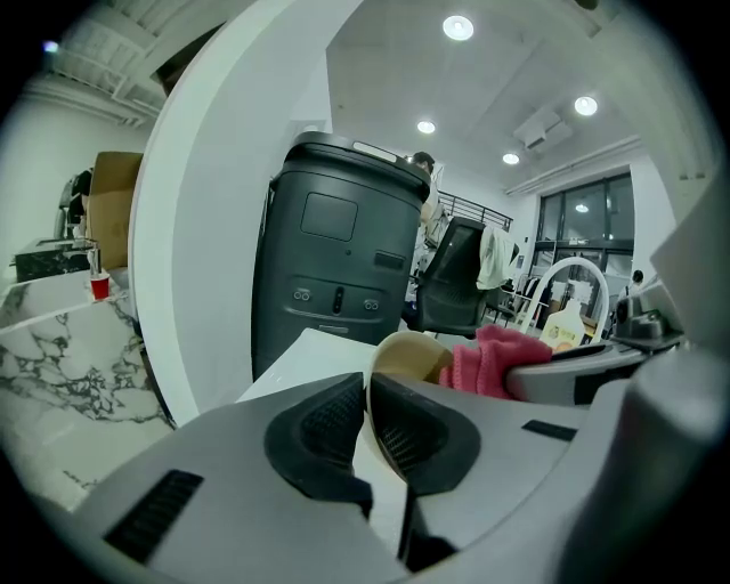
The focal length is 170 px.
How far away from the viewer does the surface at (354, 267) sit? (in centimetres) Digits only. 54.5
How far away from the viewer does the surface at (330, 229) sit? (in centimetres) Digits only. 49.8
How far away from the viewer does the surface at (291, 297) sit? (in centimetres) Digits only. 51.9
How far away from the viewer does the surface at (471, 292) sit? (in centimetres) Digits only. 92.2
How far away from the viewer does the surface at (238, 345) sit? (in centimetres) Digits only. 42.3
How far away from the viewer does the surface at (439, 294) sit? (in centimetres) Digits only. 89.5
